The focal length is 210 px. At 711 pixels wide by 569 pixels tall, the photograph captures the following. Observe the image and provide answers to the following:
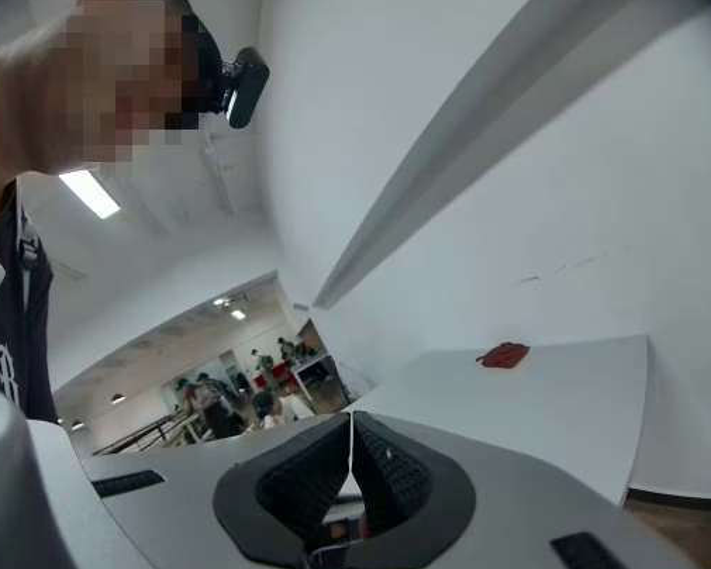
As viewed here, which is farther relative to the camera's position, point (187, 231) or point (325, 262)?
point (187, 231)

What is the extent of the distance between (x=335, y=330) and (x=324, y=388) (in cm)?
184.5

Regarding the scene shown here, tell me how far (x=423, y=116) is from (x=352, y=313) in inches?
62.95

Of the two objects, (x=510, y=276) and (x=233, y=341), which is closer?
(x=510, y=276)

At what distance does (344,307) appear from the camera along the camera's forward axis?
2.013 m

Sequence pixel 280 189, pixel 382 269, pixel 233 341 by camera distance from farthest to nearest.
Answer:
pixel 233 341
pixel 280 189
pixel 382 269

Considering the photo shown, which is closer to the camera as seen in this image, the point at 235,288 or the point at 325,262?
the point at 325,262

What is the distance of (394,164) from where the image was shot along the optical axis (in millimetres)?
583

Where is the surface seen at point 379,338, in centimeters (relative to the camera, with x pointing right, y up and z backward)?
(19.1, -42.3, -162.5)

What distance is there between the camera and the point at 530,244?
493mm

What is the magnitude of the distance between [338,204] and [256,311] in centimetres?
446.9

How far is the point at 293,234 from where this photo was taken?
1.838 m

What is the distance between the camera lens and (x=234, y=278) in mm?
2330

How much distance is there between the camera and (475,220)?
61.0cm

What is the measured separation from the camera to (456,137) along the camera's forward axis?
0.525m

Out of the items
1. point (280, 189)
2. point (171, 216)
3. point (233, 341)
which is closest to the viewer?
point (280, 189)

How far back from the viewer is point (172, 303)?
1.954 meters

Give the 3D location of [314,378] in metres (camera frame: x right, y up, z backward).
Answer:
(-0.775, -1.783, -3.760)

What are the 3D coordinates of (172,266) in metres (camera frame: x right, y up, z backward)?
(-2.150, 0.260, -2.035)

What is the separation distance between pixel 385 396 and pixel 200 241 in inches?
104.87

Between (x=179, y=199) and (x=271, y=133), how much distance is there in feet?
4.447

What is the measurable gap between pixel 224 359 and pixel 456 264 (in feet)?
17.132

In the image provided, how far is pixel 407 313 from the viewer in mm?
1157
